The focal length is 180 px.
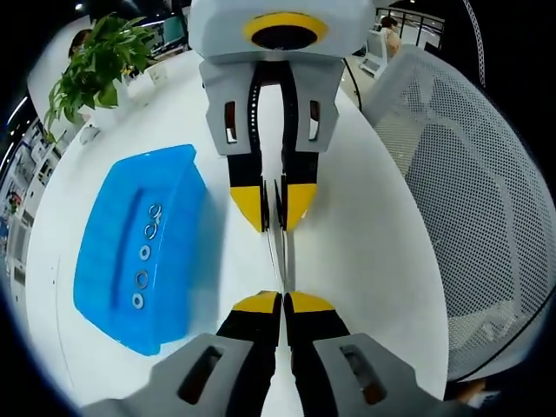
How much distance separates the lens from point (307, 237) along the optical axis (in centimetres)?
15.3

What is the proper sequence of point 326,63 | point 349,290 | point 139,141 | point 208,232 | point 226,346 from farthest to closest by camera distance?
point 139,141 → point 208,232 → point 349,290 → point 326,63 → point 226,346

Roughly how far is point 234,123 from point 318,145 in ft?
0.177

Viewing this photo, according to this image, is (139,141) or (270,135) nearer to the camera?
(270,135)

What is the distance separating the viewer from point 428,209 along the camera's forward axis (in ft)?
0.626

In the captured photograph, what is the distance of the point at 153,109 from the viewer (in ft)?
1.020

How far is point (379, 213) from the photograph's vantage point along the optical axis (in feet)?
0.533

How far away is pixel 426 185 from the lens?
0.194 meters

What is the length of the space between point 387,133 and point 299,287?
269 mm

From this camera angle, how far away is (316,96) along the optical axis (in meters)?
0.092

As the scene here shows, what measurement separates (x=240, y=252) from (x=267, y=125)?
0.175 meters

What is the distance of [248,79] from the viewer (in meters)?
0.084

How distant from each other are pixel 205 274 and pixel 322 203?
12.3 centimetres

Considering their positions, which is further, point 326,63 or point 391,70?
point 391,70

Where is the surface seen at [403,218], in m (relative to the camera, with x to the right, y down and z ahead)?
(0.125, 0.009, 0.159)

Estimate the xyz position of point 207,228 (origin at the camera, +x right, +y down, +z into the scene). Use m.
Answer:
(-0.069, 0.017, 0.159)

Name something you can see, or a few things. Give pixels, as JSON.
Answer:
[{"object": "container", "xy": [105, 261]}, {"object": "mesh chair", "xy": [469, 218]}]

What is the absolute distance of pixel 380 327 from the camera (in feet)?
0.365
